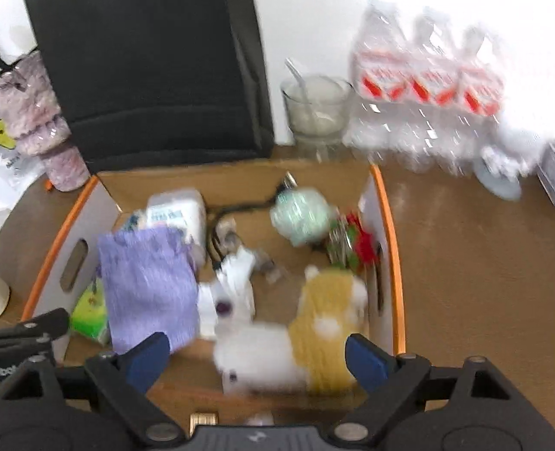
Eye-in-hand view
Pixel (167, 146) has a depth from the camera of 36.0 centimeters.
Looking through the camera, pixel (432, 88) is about 30.7 centimeters away.
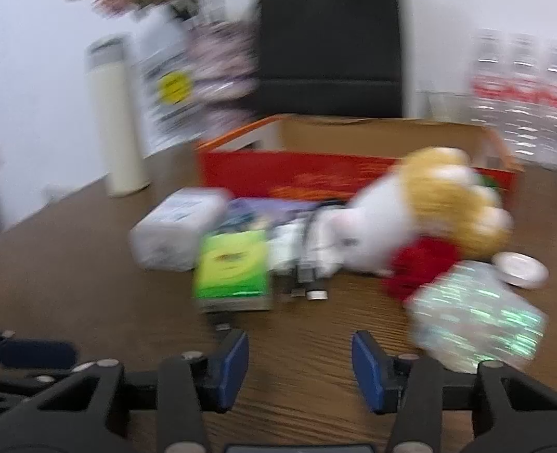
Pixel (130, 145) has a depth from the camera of 51.2 centimeters.
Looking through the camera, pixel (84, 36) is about 88.6 centimeters away.
